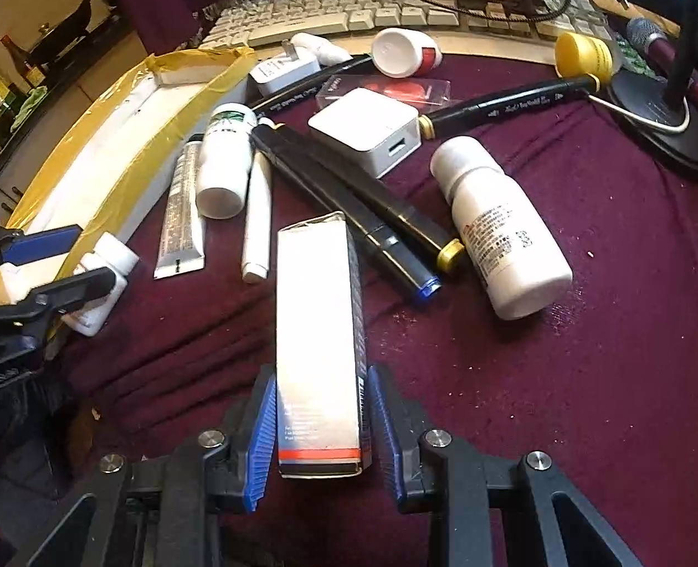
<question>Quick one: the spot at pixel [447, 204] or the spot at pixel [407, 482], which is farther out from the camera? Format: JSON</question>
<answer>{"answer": "spot at pixel [447, 204]"}</answer>
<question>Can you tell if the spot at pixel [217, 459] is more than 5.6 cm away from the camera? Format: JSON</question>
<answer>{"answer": true}</answer>
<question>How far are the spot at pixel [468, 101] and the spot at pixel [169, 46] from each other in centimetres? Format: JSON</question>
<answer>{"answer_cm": 37.2}</answer>
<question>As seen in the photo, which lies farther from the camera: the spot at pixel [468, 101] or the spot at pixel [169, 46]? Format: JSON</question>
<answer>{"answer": "spot at pixel [169, 46]"}</answer>
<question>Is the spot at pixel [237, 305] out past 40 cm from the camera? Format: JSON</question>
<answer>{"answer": false}</answer>
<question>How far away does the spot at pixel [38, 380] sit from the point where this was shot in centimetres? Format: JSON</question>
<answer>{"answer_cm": 16.1}</answer>
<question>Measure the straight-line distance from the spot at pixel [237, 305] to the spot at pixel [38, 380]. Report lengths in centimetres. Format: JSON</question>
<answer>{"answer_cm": 17.7}</answer>
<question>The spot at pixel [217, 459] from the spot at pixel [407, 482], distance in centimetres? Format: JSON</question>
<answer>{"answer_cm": 4.5}</answer>
